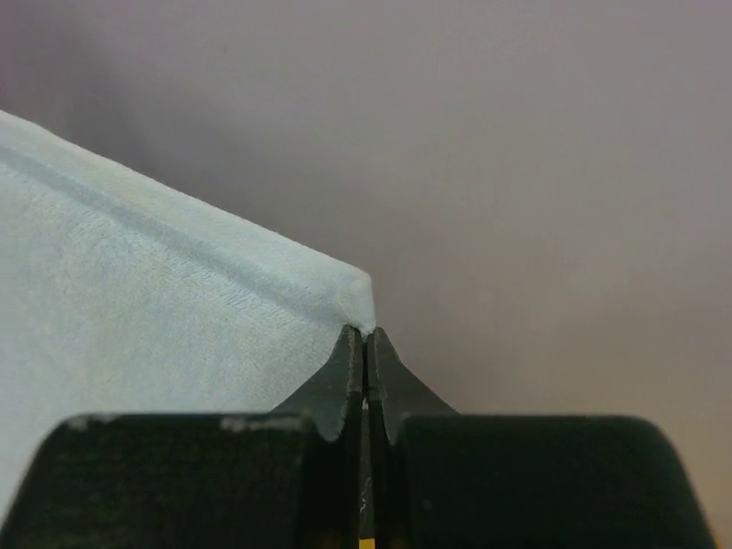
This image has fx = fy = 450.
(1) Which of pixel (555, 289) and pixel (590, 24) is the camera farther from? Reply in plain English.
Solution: The farther one is pixel (555, 289).
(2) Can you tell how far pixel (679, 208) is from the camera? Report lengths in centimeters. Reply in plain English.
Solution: Around 24 centimetres.
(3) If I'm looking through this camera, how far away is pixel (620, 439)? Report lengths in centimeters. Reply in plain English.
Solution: 3 centimetres, roughly.
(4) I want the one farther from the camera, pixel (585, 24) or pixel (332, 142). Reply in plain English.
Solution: Probably pixel (332, 142).
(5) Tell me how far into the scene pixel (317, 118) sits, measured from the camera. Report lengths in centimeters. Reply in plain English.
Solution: It's roughly 29 centimetres from the lens.
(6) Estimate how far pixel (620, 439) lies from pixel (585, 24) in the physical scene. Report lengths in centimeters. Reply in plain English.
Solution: Looks like 22 centimetres.
